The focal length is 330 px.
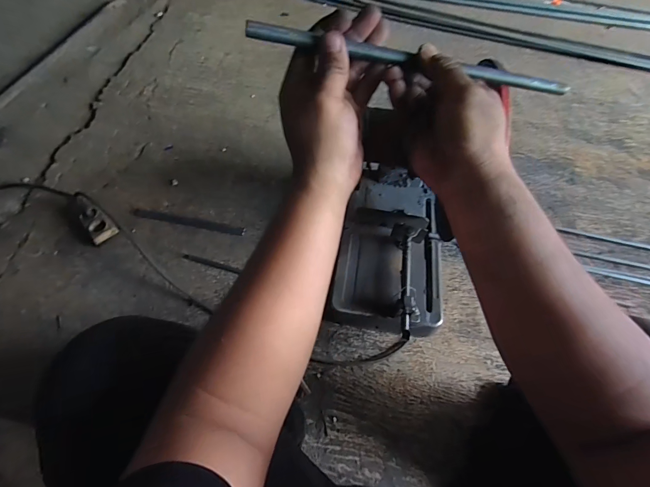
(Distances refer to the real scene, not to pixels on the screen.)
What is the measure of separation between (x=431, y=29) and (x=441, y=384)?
150.1cm

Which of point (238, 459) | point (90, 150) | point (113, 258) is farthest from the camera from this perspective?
point (90, 150)

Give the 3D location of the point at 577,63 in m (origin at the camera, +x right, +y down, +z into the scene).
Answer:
(1.042, -0.742, 1.371)

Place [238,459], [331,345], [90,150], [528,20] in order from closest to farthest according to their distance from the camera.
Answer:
[238,459], [331,345], [90,150], [528,20]

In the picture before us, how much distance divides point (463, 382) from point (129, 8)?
1973 mm

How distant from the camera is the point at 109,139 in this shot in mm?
1045

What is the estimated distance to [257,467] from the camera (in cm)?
24.5

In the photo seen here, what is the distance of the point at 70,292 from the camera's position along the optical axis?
2.609 ft

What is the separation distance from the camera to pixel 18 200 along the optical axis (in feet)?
2.986

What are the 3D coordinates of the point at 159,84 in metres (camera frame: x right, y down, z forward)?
(-0.603, -0.579, 1.212)

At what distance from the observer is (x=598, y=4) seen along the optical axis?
1709mm

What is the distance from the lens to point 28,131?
106.6cm

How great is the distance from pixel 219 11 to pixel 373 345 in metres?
1.590

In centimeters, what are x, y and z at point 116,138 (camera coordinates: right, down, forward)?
(-65.8, -33.2, 104.8)

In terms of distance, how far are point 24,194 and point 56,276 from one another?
0.972ft

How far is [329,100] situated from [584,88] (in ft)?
5.241

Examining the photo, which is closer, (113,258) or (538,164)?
(113,258)

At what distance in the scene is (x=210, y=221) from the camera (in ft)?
2.977

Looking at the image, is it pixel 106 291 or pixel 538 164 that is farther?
pixel 538 164

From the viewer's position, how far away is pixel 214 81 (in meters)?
1.248

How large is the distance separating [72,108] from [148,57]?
0.366 m

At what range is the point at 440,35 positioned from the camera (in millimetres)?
1479

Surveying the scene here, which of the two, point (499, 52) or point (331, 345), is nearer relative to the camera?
point (331, 345)
